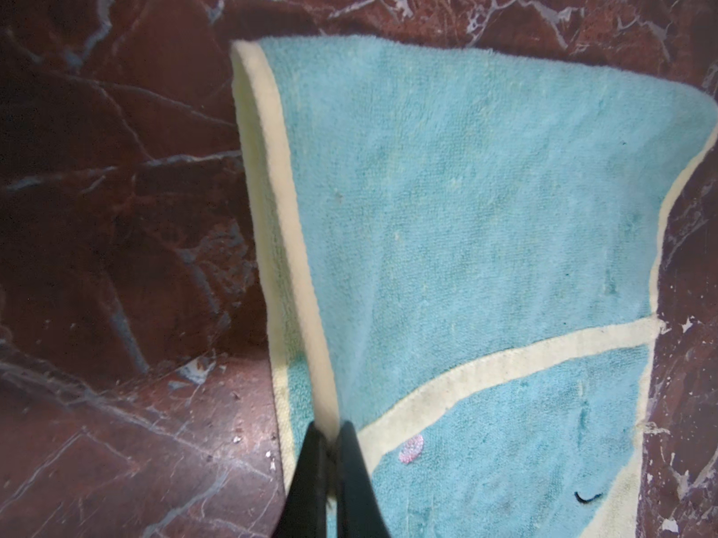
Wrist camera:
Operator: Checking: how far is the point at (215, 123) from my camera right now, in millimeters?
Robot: 106 millimeters.
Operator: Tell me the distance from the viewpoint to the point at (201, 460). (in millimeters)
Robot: 117 millimeters.
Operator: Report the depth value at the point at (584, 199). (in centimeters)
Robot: 16.8 centimeters.
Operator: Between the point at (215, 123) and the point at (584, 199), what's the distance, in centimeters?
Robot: 18.2 centimeters.
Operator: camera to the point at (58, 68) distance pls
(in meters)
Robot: 0.087 meters.
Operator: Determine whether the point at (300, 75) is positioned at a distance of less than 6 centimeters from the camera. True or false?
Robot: False.
